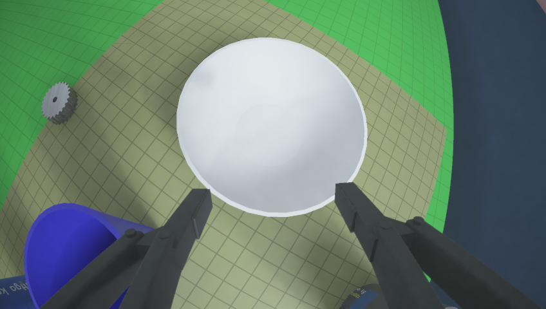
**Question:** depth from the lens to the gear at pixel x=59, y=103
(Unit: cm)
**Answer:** 17.9 centimetres

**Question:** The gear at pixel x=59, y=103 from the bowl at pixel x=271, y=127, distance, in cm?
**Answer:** 23.9 centimetres

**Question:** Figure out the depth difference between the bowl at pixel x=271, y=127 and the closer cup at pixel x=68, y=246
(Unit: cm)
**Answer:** 12.3 centimetres

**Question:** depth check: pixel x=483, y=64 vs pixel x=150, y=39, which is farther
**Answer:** pixel x=483, y=64

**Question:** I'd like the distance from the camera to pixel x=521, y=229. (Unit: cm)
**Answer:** 22.5 centimetres

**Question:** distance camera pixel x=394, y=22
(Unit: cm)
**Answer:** 33.3 centimetres

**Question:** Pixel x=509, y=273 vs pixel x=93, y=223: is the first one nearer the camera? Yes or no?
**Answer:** no

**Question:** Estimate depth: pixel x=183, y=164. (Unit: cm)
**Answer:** 20.9 centimetres

